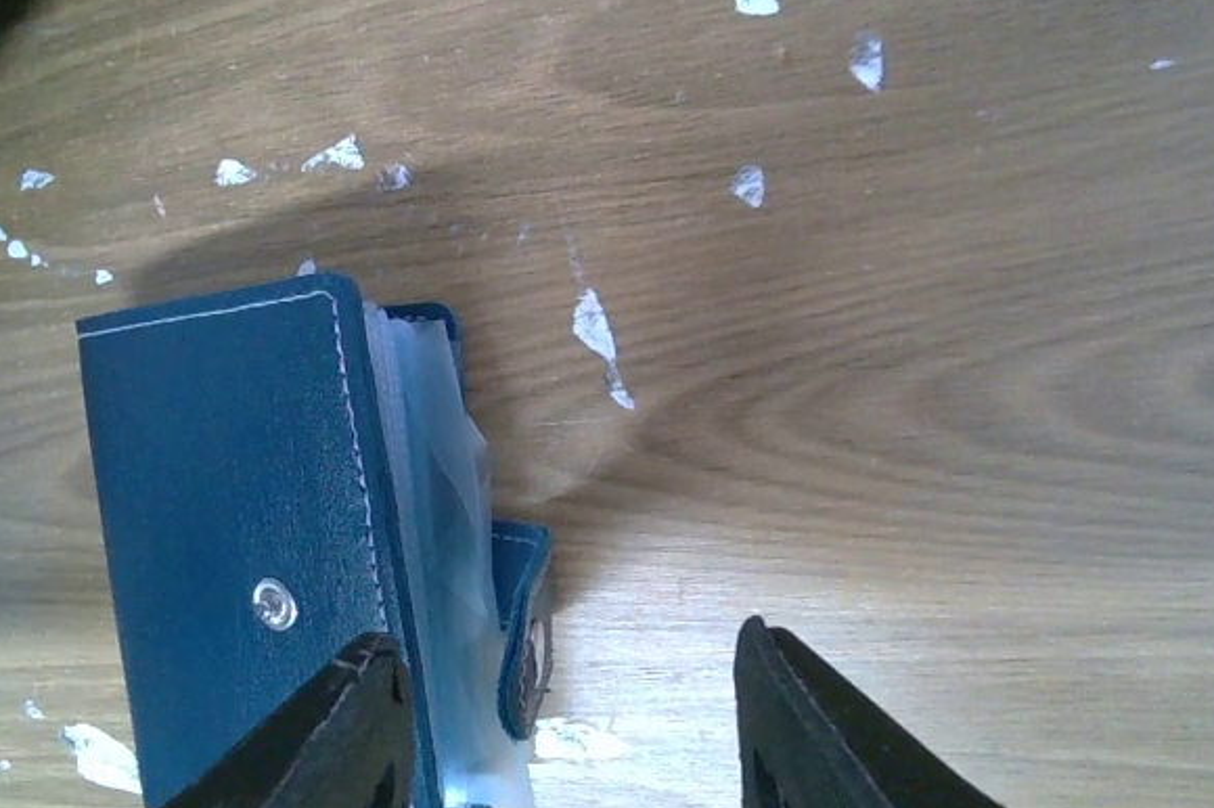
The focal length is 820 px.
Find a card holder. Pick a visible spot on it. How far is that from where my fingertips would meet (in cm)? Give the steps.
Where the fingertips would meet: pixel (574, 676), depth ≈ 9.6 cm
Card holder: pixel (266, 539), depth ≈ 13.2 cm
Ahead = object depth - fingertip depth = 13.2 - 9.6 = 3.6 cm
Right of the fingertips ≈ -4.9 cm
Down from the fingertips ≈ -1.0 cm
Distance = √(ahead² + right² + down²) = √(3.6² + (-4.9)² + (-1.0)²) = 6.2 cm
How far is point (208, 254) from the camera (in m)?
0.167
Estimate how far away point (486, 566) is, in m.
0.144
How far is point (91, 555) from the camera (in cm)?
18.2
